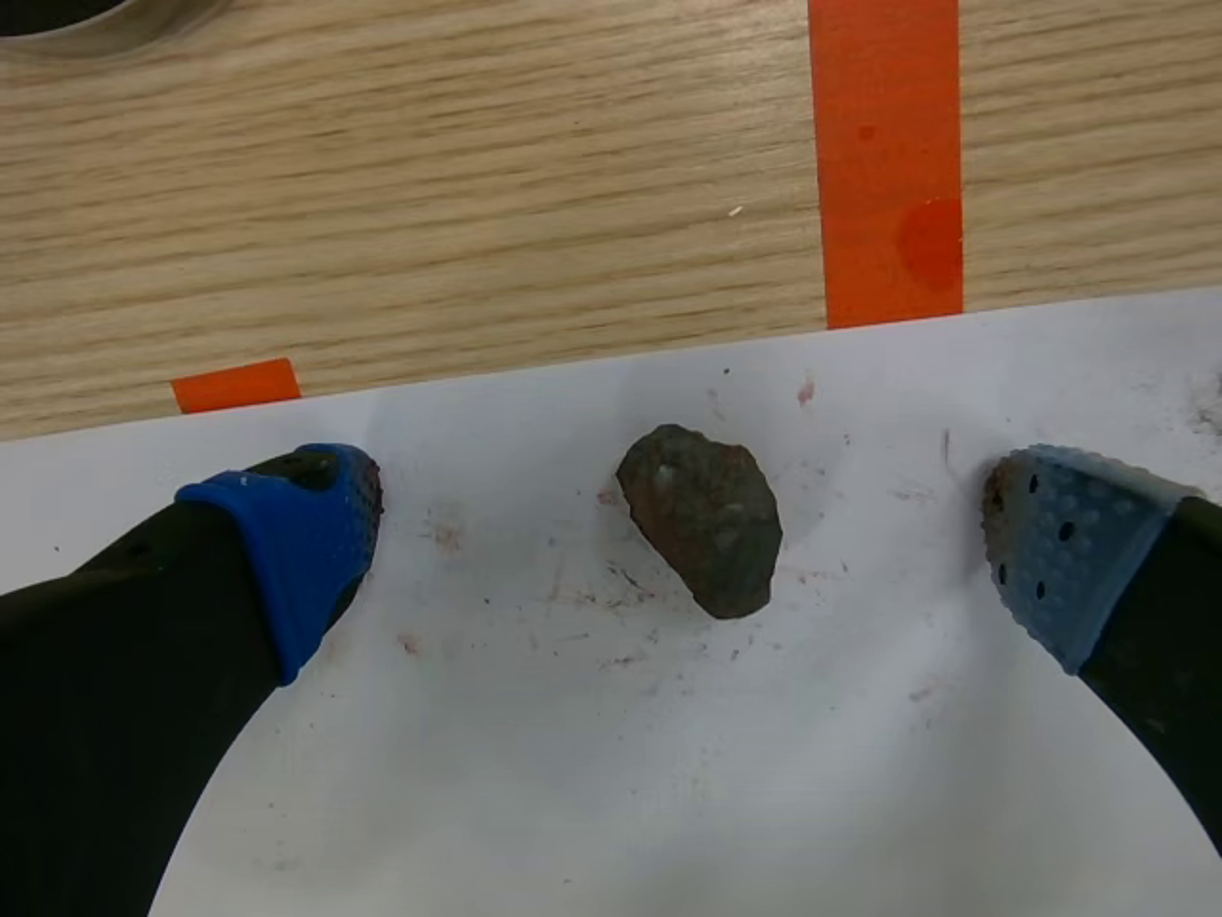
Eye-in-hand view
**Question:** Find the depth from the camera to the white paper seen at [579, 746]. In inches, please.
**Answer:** 5.3 inches

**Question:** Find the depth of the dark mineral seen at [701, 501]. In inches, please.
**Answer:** 4.2 inches

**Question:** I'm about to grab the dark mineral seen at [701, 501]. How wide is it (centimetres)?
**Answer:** 1.9 centimetres

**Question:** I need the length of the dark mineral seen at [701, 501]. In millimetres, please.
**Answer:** 31 millimetres

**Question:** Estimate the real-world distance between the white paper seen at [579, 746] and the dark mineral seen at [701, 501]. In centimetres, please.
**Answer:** 5.6 centimetres

